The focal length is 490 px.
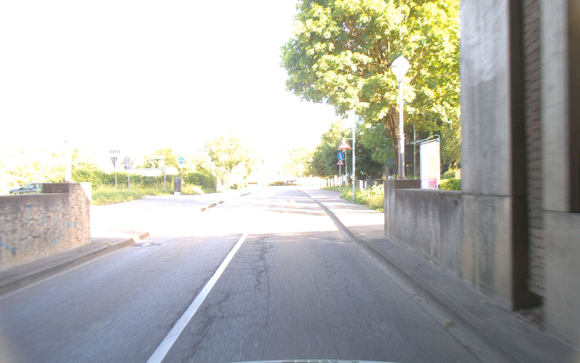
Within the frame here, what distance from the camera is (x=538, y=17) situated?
4.71 m

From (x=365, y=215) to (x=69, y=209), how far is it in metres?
12.1

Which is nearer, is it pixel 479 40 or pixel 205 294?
pixel 479 40

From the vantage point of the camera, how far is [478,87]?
6176 mm

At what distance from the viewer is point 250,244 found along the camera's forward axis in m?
12.0

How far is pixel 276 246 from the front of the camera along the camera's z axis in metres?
11.7

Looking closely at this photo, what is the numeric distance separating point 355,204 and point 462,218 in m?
21.4

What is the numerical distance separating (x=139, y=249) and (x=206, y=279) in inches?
200

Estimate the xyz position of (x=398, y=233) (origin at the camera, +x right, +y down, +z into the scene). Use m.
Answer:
(2.29, 1.16, 10.75)

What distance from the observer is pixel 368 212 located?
22119 mm

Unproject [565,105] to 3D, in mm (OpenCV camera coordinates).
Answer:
(2406, -620, 4329)

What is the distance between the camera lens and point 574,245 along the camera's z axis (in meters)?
4.22

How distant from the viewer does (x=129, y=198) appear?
108 ft

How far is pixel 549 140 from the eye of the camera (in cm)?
461

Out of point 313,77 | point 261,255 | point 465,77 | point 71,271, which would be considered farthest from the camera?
point 313,77

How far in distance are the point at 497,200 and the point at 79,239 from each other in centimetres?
910

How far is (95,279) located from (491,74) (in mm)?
6865

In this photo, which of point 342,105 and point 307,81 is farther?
point 307,81

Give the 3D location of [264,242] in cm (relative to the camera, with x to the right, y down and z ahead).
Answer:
(-78, 155, 1238)

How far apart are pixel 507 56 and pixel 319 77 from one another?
50.7 feet

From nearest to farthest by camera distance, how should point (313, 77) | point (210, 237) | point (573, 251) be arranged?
point (573, 251) → point (210, 237) → point (313, 77)

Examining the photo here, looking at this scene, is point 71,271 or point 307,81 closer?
point 71,271

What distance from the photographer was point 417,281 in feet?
23.4
